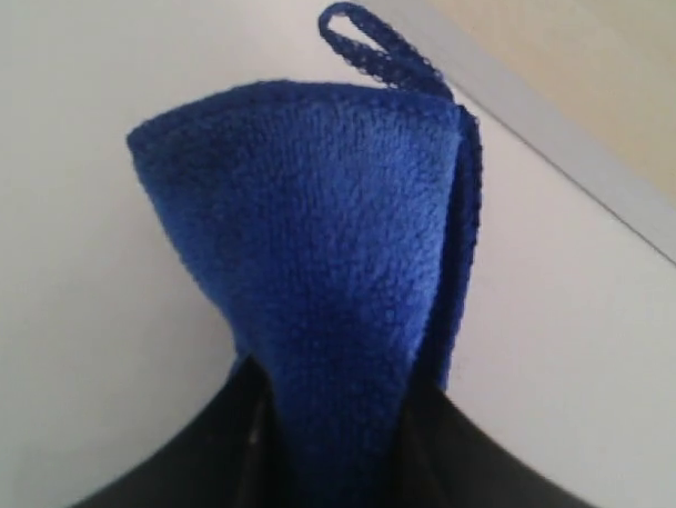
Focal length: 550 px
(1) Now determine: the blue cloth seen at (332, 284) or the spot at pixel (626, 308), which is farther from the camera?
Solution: spot at pixel (626, 308)
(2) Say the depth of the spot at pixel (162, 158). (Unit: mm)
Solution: 85
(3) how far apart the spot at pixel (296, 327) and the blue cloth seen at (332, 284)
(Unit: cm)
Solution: 0.9
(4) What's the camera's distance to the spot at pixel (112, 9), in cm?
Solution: 14.9
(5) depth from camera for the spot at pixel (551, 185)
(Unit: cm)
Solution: 16.3
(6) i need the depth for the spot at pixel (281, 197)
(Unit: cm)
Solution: 8.2
